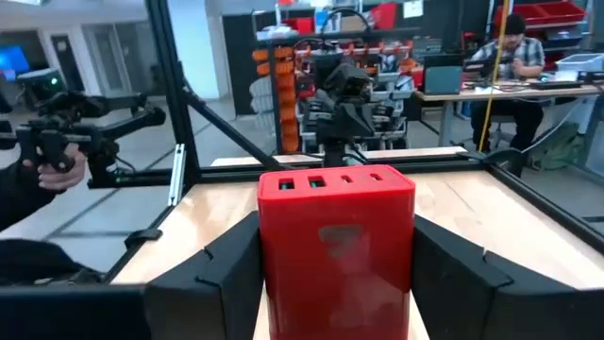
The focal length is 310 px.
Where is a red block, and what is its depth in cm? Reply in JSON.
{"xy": [336, 240], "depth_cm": 8.6}
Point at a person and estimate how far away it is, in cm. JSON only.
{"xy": [42, 179], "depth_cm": 58.6}
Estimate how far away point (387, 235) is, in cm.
8.7
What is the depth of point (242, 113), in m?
3.75
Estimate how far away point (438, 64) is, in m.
2.05
